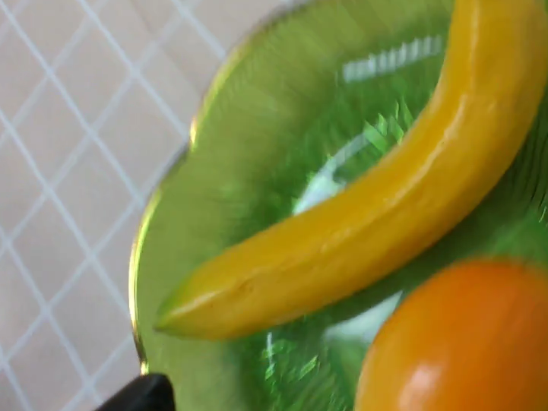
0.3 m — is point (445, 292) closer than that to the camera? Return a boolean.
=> True
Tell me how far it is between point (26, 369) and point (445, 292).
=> Approximately 0.24 m.
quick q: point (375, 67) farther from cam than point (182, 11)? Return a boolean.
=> False
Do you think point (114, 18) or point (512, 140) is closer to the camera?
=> Point (512, 140).
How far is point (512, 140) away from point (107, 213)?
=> Approximately 0.21 m.
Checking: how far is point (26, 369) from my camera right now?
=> Approximately 0.36 m.
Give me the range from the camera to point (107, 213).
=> Approximately 0.35 m.
